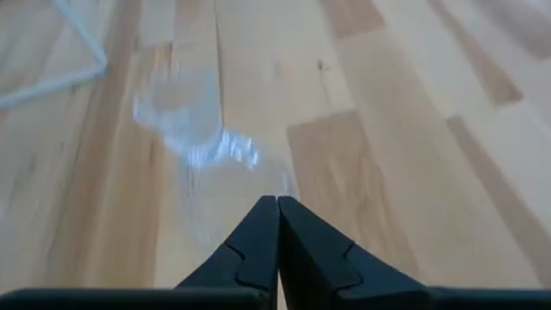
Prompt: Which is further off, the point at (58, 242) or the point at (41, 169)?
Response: the point at (41, 169)

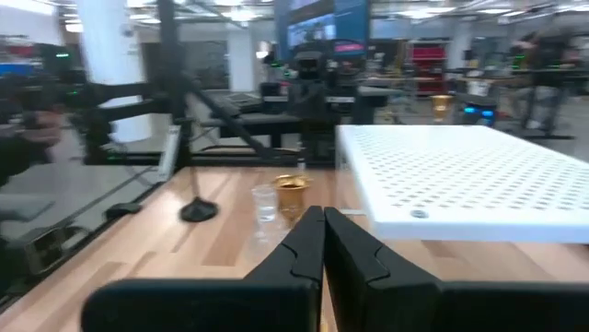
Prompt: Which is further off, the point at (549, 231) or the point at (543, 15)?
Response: the point at (543, 15)

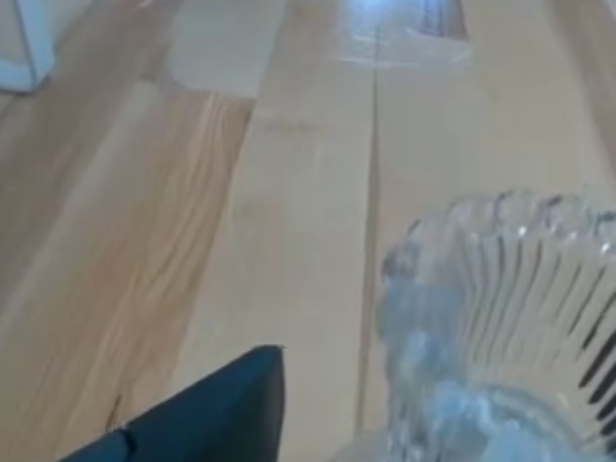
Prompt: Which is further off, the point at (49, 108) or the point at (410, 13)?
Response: the point at (410, 13)

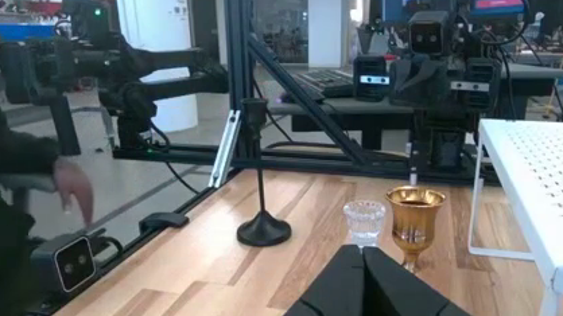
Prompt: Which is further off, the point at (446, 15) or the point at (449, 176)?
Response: the point at (449, 176)

